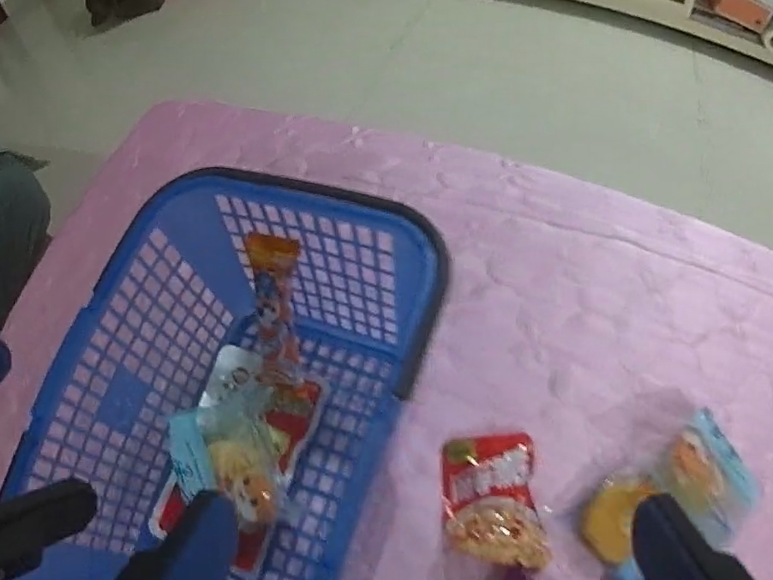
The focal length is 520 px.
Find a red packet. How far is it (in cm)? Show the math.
Position in the image: (492, 499)
Opposite edges: (480, 434), (499, 566)
Apparent size = sqrt((499 - 480)^2 + (566 - 434)^2) = 133 px
Actual size ≈ 8.2 cm
Depth = focal length * actual size / apparent size = 520 * 8.2 / 133 = 32.1 cm
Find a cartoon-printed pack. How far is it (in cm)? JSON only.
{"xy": [235, 464], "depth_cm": 26.8}
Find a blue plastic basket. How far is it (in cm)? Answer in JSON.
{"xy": [106, 319], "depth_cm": 24.8}
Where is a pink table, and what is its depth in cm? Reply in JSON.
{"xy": [732, 301], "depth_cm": 36.8}
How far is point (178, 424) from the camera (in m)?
0.267
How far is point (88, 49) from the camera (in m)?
1.141
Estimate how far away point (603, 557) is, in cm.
29.1
